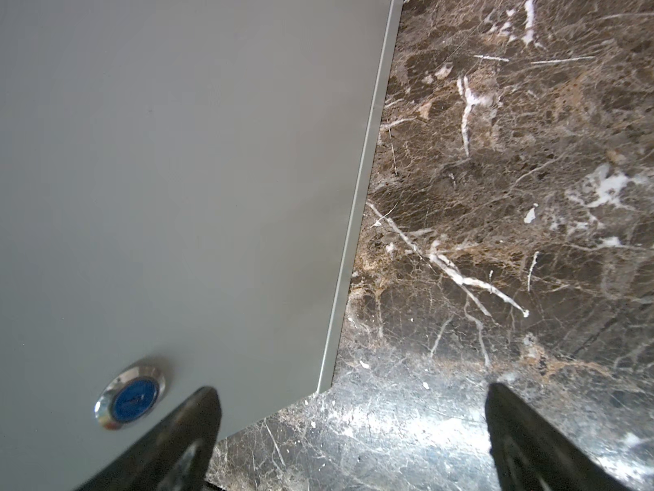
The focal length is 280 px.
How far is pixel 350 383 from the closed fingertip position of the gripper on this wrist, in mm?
182

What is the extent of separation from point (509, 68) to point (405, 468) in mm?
320

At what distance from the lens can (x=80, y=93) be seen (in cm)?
10.8

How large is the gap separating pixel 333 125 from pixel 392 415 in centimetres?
23.5

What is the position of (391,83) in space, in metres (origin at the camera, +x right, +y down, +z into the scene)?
(0.068, -0.157, 0.277)

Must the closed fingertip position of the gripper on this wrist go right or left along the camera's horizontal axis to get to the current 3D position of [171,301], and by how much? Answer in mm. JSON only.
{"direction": "left", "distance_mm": 84}

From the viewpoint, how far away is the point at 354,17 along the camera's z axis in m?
0.230

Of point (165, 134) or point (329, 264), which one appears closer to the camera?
point (165, 134)

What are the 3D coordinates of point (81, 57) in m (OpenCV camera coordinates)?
(-0.087, -0.063, 0.107)

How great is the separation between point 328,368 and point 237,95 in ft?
0.731

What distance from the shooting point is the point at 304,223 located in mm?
215

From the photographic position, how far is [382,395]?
24.1cm

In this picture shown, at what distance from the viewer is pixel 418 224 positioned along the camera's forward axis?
241mm

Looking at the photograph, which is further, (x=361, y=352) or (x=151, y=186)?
(x=361, y=352)

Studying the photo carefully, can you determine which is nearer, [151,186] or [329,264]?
[151,186]

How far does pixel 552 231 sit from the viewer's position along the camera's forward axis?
0.183m

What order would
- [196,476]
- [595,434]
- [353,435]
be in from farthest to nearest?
[353,435]
[595,434]
[196,476]

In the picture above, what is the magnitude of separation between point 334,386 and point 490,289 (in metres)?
0.168

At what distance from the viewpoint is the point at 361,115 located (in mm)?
256

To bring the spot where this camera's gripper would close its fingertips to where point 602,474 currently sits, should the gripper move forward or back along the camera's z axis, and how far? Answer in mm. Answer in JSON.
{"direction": "back", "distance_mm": 41}

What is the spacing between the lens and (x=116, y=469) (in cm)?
6.6

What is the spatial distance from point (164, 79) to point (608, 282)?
0.273 m

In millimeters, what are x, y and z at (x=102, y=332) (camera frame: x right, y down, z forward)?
(-92, 34, 123)

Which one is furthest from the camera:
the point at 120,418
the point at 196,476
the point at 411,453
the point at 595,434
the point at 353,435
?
the point at 353,435

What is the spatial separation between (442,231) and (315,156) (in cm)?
12.1

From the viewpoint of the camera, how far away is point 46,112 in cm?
10.2

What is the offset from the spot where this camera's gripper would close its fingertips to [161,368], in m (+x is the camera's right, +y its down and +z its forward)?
(-0.088, 0.007, 0.049)
